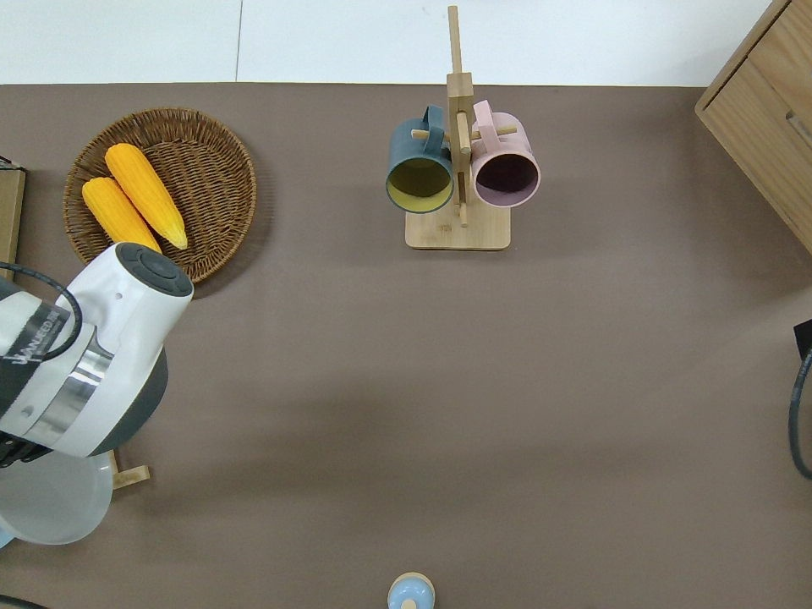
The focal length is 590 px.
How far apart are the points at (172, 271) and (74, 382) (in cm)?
12.5
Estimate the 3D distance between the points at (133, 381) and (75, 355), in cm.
4.3
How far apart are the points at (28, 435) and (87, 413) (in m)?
0.043
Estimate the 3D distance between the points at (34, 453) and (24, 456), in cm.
1.6
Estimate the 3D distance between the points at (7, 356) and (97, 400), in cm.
6.3
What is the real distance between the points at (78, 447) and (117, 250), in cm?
15.8
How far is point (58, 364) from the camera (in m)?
0.420
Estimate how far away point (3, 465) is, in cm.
61.2
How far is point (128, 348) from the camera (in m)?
0.458
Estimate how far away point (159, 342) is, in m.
0.493
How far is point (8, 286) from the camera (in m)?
0.424
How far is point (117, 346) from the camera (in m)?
0.455
